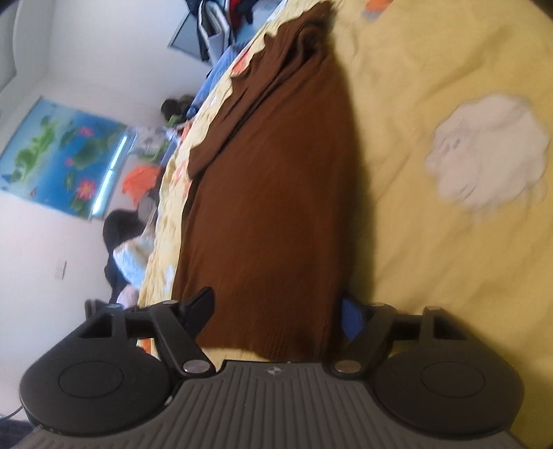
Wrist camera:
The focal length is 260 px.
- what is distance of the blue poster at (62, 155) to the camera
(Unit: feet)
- 6 feet
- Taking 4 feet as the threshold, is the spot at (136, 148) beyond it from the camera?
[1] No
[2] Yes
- 2
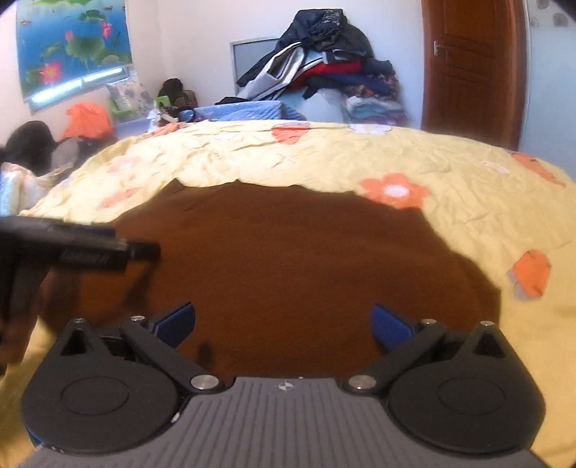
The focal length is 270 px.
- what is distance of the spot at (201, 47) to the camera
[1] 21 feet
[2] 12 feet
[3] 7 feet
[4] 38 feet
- 3
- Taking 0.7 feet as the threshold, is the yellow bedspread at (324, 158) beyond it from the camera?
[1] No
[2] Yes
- 2
